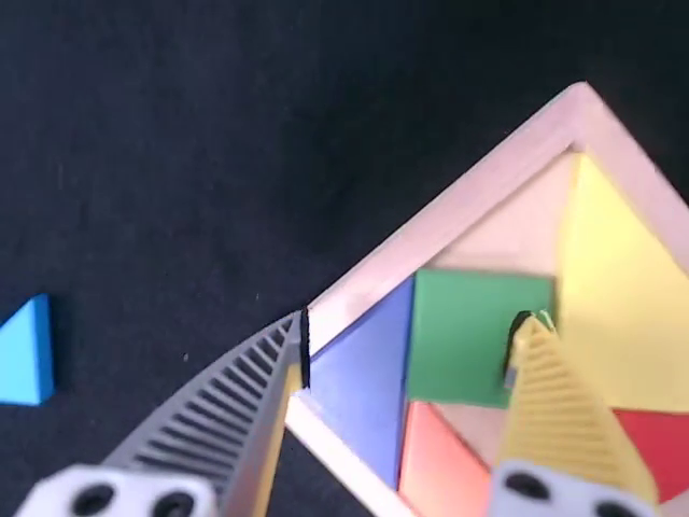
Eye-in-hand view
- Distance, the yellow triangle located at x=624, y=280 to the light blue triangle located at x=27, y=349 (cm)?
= 16.9
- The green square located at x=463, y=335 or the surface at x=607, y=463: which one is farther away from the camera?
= green square located at x=463, y=335
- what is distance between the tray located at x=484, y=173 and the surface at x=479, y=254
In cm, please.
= 2.1
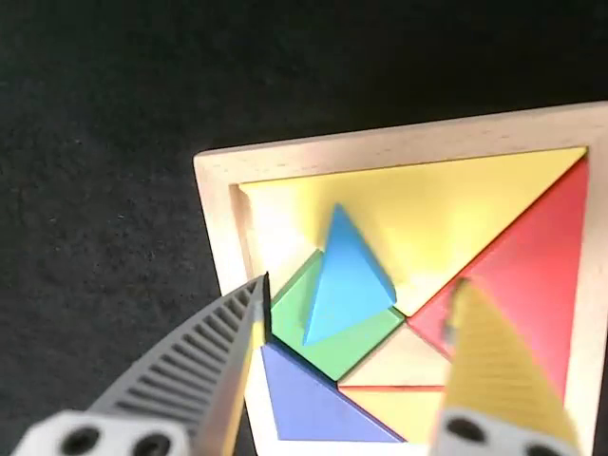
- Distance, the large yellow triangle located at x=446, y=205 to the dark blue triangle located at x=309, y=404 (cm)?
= 8.8
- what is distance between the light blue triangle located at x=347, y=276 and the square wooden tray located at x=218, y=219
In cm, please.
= 4.5
